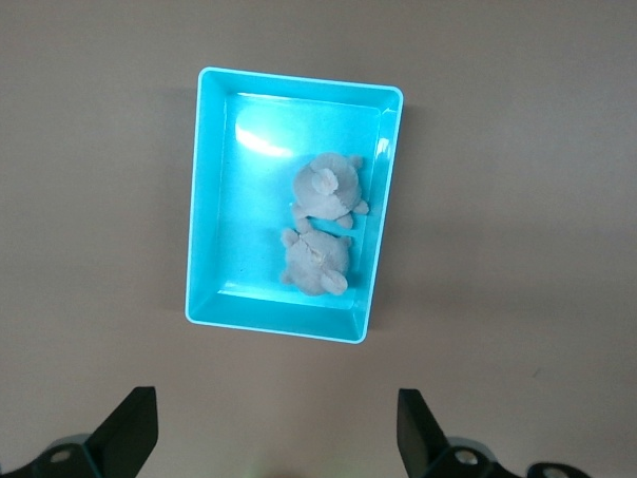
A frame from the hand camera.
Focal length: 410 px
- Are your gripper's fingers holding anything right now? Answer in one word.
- No
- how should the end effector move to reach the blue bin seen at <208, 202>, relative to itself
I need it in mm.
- The fingertips need to go 120 mm to the left, 103 mm up and 407 mm forward.
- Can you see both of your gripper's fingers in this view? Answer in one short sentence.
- Yes, both fingers are visible at the bottom of the view.
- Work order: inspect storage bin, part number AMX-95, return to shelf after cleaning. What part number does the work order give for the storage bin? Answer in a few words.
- AMX-95
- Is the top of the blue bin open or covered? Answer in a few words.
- Open, with no lid
